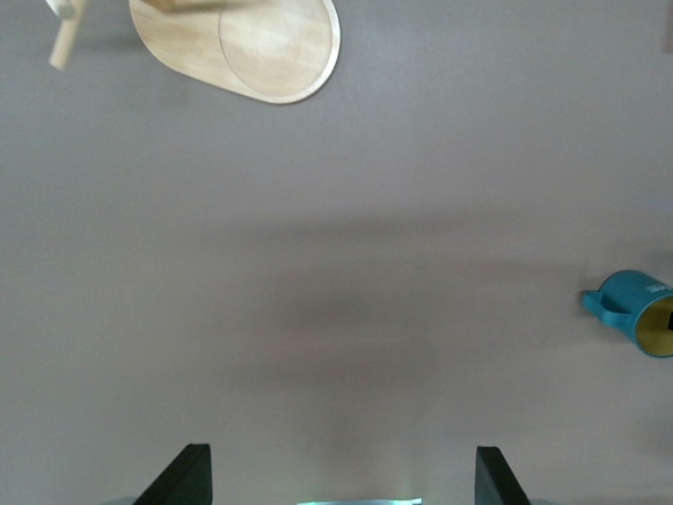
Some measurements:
Q: Quick one: lateral offset from the jaws to the cup near 641,312 (m)? Roughly is fine.
A: right by 0.30 m
Q: How far is the cup near 641,312 in front of your fingers, counting only the direction they point (m)? Roughly is fine.
A: around 0.33 m
